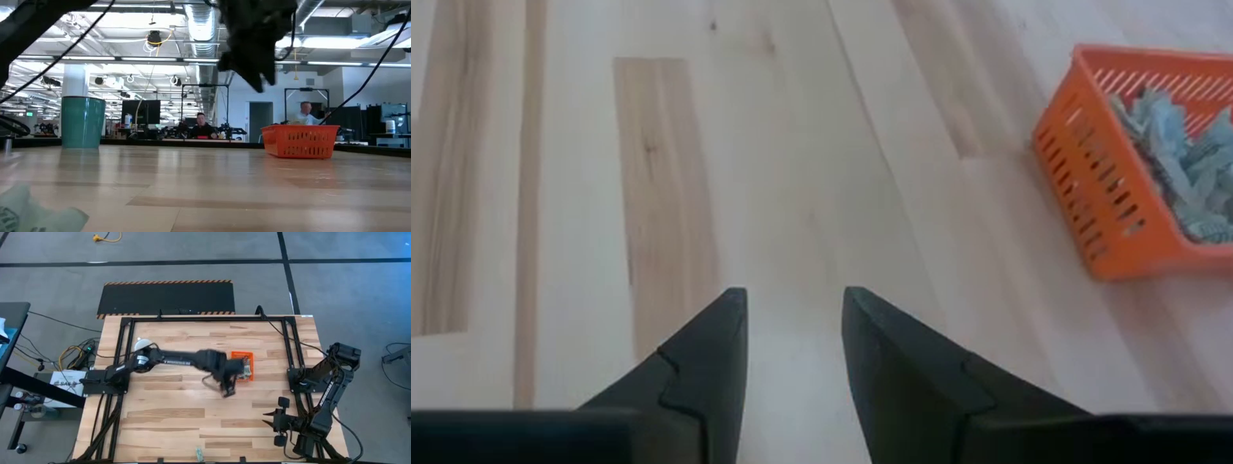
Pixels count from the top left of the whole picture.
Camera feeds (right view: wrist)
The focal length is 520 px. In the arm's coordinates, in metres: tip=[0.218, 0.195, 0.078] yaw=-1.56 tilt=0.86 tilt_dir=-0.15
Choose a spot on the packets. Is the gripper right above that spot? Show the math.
Packets: at (1196, 152)
Where the gripper would land: (726, 387)
Error right in the picture ~ 0.216 m
Error up in the picture ~ 0.106 m
Picture right, in the arm's axes = (cos(yaw), sin(yaw)) = (cos(-1.56), sin(-1.56)) = (0.011, -1.000)
Picture up, in the arm's axes = (-sin(yaw), cos(yaw)) = (1.000, 0.011)
Move = error right * picture right + error up * picture up = 0.216 * (0.011, -1.000) + 0.106 * (1.000, 0.011) = (0.108, -0.215) m
Goal = tip + move = (0.218, 0.195) + (0.108, -0.215) = (0.326, -0.020) m
Length of the move = sqrt(0.108**2 + (-0.215)**2) = 0.241 m
Lined up (within 0.02 m)? 0.241 >= 0.02, so no
